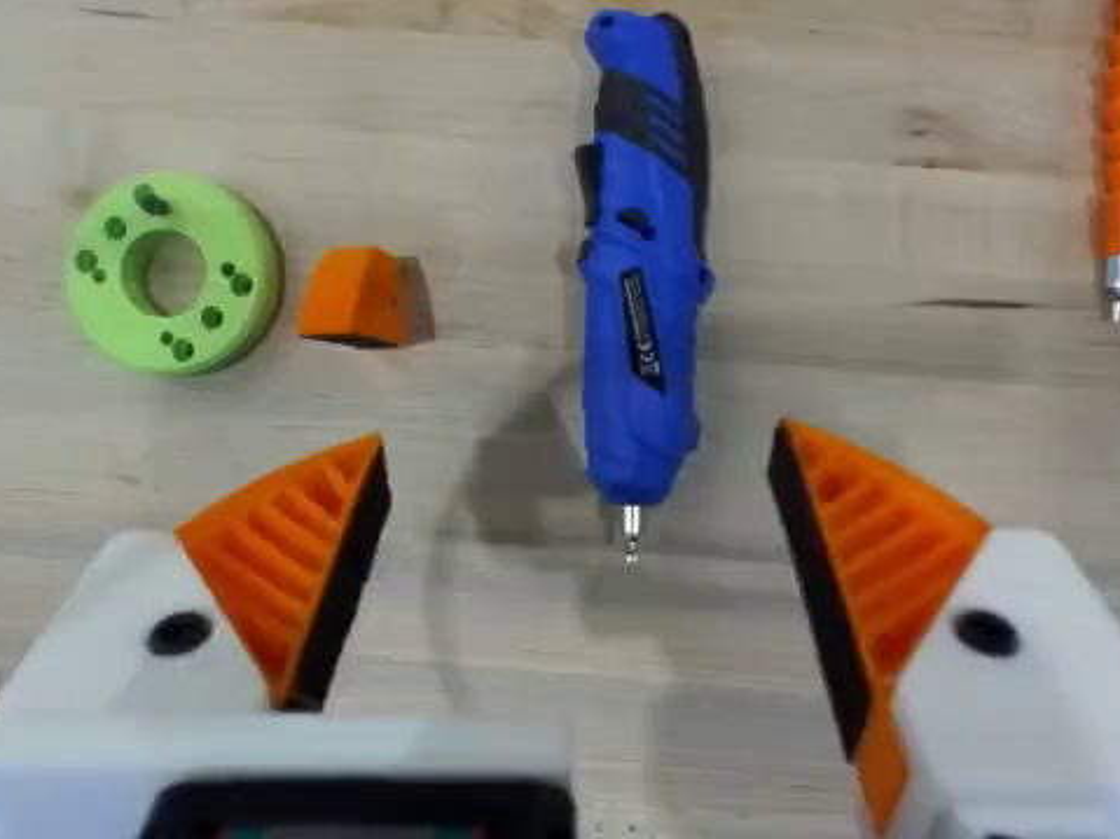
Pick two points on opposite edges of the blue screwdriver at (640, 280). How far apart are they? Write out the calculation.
True size ~ 5.4 cm
Endpoints: (583, 282), (712, 279)
Apparent size = sqrt((712 - 583)**2 + (282 - 279)**2) = 129 px
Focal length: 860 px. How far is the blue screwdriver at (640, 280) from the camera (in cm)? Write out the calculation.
Distance from the camera = focal length * true size / apparent size = 860 * 5.4 / 129 = 36.0 cm
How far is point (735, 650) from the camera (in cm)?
38.4
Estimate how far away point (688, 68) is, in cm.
35.1
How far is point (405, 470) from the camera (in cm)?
38.8
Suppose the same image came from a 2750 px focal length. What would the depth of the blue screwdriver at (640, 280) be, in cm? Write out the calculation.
Distance from the camera = focal length * true size / apparent size = 2750 * 5.4 / 129 = 115.1 cm
